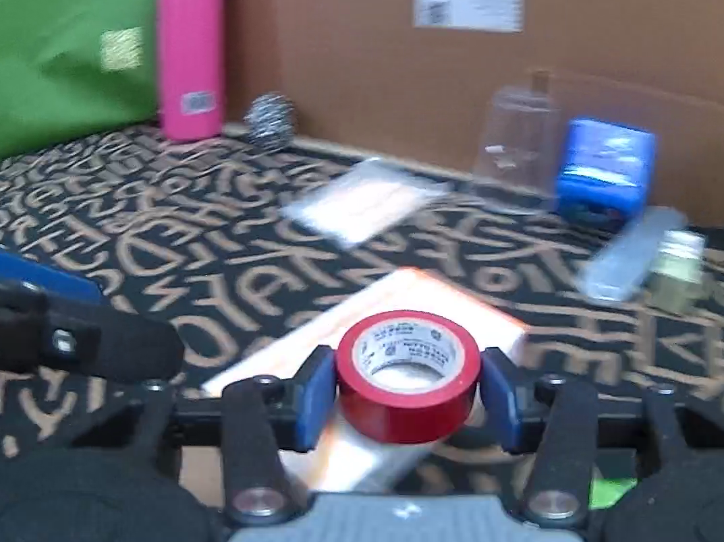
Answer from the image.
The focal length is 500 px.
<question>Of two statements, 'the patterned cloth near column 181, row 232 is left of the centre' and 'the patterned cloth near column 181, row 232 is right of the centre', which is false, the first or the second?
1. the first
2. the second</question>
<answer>2</answer>
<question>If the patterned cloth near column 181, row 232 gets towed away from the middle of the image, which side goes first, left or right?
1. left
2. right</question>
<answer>1</answer>
